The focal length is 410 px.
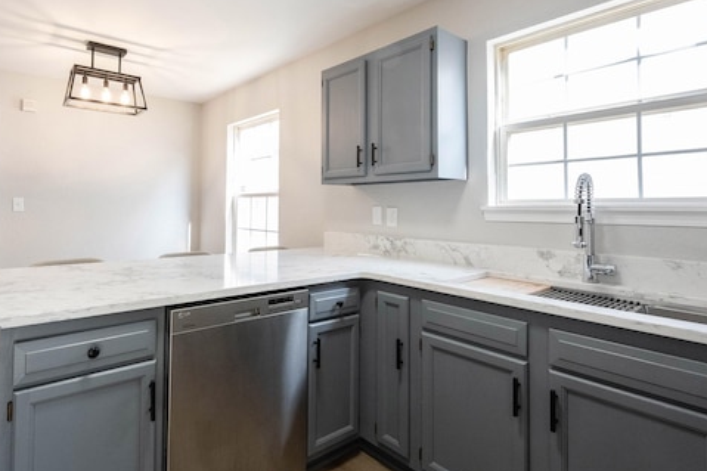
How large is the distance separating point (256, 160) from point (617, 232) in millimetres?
3168

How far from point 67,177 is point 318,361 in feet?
11.4

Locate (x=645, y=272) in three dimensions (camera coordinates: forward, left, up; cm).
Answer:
(179, -116, -14)

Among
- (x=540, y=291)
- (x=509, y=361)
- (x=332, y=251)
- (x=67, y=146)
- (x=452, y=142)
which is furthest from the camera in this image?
(x=67, y=146)

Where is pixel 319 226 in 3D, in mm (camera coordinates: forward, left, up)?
(3279, 291, 78)

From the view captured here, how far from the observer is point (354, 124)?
8.10 ft

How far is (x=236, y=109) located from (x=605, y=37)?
3241mm

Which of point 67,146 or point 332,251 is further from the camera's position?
point 67,146

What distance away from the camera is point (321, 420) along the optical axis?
76.1 inches

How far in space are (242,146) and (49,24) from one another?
6.60 feet

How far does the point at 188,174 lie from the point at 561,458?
14.4 feet

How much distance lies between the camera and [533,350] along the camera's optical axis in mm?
1525

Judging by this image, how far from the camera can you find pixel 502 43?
2249 millimetres

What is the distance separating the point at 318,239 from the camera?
10.9ft

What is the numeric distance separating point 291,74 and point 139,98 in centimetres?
193

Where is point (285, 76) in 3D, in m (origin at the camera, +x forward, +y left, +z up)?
(3.52, 0.62, 1.43)

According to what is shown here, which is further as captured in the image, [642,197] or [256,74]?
[256,74]

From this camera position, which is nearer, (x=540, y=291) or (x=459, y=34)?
(x=540, y=291)

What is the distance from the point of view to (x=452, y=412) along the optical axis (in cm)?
176

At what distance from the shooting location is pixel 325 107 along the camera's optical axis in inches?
103

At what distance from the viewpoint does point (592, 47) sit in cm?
202

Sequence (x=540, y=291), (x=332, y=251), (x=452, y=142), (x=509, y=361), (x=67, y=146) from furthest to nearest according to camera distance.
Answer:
(x=67, y=146) → (x=332, y=251) → (x=452, y=142) → (x=540, y=291) → (x=509, y=361)

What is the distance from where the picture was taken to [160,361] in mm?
1371
